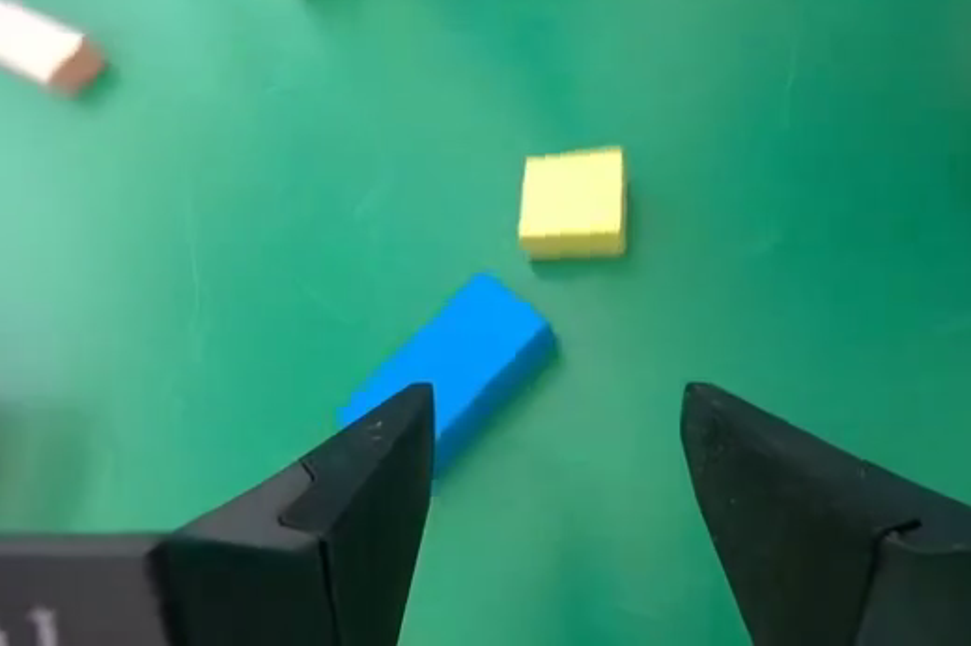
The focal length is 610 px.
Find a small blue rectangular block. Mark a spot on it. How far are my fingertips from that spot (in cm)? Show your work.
Where the fingertips would meet: pixel (561, 421), depth ~ 11.0 cm
Small blue rectangular block: pixel (449, 370), depth ~ 16.6 cm
Forward = object depth - fingertip depth = 16.6 - 11.0 = 5.6 cm
Right of the fingertips ~ -2.6 cm
Down from the fingertips ~ -0.4 cm
Distance = sqrt(forward**2 + right**2 + down**2) = sqrt(5.6**2 + (-2.6)**2 + (-0.4)**2) = 6.2 cm
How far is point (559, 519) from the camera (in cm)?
15.6
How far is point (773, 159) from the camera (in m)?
0.187
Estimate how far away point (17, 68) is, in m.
0.355
